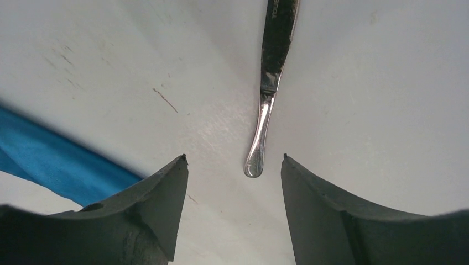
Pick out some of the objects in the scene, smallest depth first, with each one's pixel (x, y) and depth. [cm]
1. silver metal knife: [281, 15]; 12.6 cm
2. blue cloth: [29, 150]; 20.5 cm

